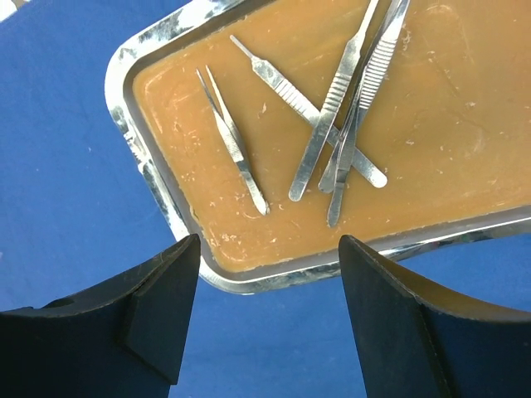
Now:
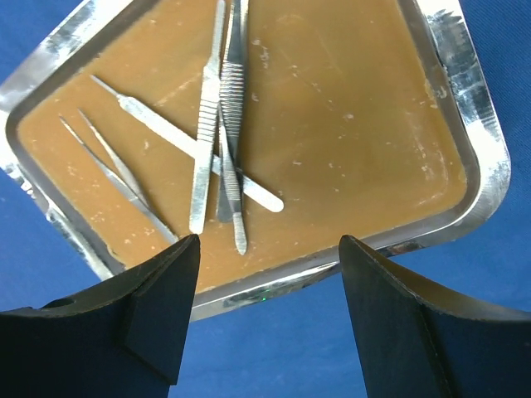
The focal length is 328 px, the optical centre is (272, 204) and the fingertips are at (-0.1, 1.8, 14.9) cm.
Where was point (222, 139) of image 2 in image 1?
[351, 111]
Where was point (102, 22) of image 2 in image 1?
out of view
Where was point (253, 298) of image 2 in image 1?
[334, 271]
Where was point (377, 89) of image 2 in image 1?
[503, 82]
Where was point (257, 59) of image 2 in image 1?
[399, 41]
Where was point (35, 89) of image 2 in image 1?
[171, 41]
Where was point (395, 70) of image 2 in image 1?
[525, 66]
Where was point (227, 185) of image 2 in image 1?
[340, 155]
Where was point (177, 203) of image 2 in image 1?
[277, 170]
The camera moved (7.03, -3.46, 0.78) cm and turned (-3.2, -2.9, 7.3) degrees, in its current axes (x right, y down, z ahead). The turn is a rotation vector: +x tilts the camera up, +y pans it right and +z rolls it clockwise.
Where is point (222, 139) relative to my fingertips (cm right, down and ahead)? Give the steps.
Same point in image 1: (351, 111)
Lens distortion: small
Without the rotation = (351, 111) rotated by (3.2, 2.9, -7.3) degrees = (356, 79)
Disparity in x = 356 - 222 = 134 px
Pixels from centre = 356 - 272 = 84 px
Depth = (focal length × move right - pixels from centre × move ahead) / disparity = (328 × 7.03 - 84 × 0.78) / 134 = (2305.84 - 65.52) / 134 = 2240.32 / 134 = 16.7 cm
Right of the camera = (x - centre x) × depth / focal length = (222 - 272) × 16.7 / 328 = -2.5 cm
Down from the camera = (y - centre y) × depth / focal length = (139 - 204) × 16.7 / 328 = -3.3 cm
Offset = (right, down, depth) - fingertips = (-2.5, -3.3, 16.7) - (-0.1, 1.8, 14.9) = (-2.4, -5.1, 1.8) cm
Between the fingers? no
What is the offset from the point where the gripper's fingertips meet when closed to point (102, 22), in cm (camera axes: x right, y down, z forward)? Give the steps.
Same point in image 1: out of view, so can't triangulate
Depth by eye ≈ 15.5 cm
Right of the camera ≈ -8.2 cm
Down from the camera ≈ -8.7 cm
Offset = (right, down, depth) - fingertips = (-8.2, -8.7, 15.5) - (-0.1, 1.8, 14.9) = (-8.1, -10.5, 0.6) cm
Between the fingers? no
